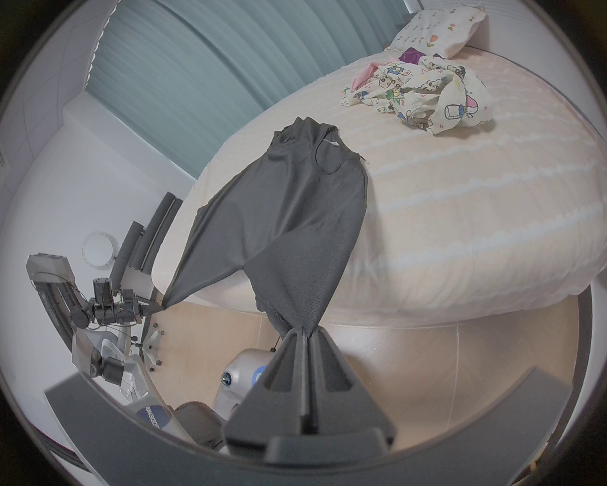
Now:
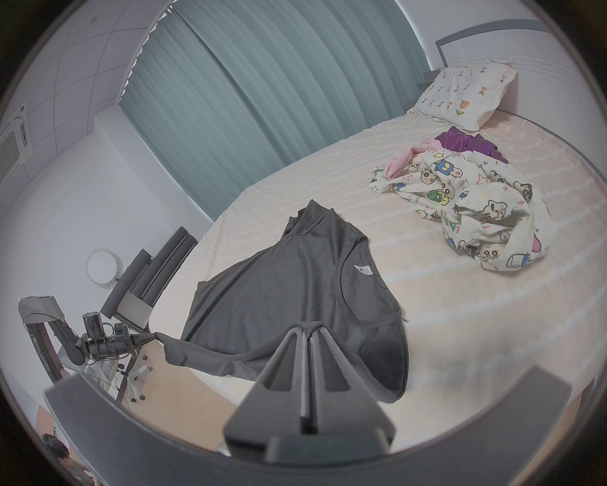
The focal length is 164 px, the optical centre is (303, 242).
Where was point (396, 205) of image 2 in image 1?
[362, 110]
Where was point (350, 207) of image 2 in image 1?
[323, 119]
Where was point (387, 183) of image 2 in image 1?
[353, 95]
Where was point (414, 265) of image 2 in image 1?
[374, 140]
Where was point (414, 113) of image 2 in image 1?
[391, 49]
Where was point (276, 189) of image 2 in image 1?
[257, 128]
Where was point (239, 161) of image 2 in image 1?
[217, 113]
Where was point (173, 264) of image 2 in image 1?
[166, 230]
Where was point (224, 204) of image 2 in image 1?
[208, 161]
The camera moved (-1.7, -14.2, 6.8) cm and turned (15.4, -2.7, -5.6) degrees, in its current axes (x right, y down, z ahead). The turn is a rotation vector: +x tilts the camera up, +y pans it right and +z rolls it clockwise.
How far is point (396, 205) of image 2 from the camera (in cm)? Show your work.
In image 1: (362, 110)
Lens distortion: too large to triangulate
Estimated depth ≈ 35.0 cm
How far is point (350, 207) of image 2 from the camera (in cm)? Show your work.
In image 1: (323, 119)
Lens distortion: too large to triangulate
Estimated depth ≈ 43.9 cm
